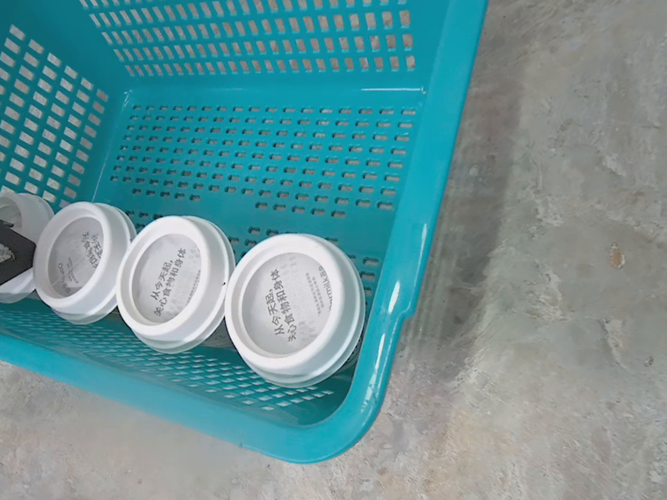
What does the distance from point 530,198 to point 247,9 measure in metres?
0.214

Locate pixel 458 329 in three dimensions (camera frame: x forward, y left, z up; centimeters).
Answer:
(27.3, -7.4, -4.5)

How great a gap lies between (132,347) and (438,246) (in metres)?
0.194

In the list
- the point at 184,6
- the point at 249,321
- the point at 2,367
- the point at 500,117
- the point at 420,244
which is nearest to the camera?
the point at 420,244

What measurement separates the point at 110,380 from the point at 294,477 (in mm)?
126

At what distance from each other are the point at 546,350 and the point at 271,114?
0.250 meters

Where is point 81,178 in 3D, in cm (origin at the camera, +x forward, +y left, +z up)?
(40.5, 21.3, 5.4)

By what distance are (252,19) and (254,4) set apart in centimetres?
1.2

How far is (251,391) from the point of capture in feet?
0.722

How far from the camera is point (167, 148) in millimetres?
402

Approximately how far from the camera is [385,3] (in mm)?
298

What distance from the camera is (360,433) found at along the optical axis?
0.554 feet

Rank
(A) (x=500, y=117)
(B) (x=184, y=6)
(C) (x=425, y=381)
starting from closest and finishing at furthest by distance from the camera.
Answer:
1. (C) (x=425, y=381)
2. (A) (x=500, y=117)
3. (B) (x=184, y=6)

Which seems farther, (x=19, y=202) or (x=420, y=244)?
(x=19, y=202)

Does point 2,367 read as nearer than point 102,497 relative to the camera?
No

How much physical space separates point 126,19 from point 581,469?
40.9cm

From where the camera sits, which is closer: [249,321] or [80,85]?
[249,321]

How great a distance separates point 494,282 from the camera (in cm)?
27.5

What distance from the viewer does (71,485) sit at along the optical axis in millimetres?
332

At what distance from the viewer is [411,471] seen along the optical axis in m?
0.253

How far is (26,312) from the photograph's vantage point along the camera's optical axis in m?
0.328

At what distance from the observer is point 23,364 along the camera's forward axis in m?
0.239

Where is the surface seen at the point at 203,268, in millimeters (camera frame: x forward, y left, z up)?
(249, 69, -11)
